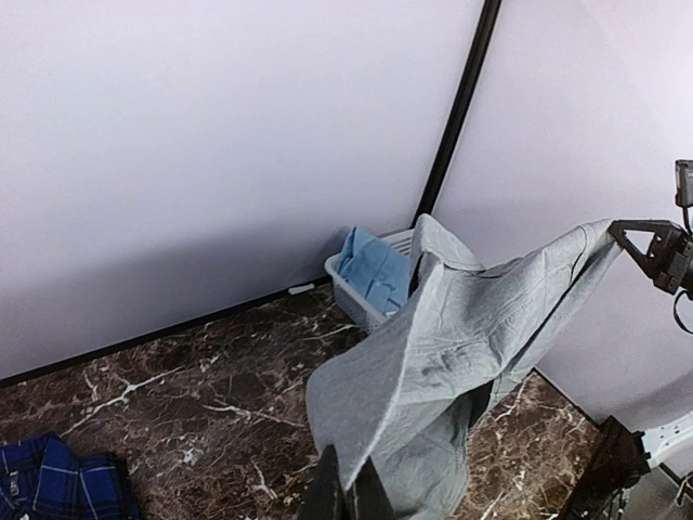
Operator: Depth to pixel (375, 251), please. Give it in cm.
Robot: 82.2 centimetres
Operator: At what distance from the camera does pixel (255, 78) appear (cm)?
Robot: 50.3 centimetres
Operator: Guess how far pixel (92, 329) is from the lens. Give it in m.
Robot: 0.564 metres
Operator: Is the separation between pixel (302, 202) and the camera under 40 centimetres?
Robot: no
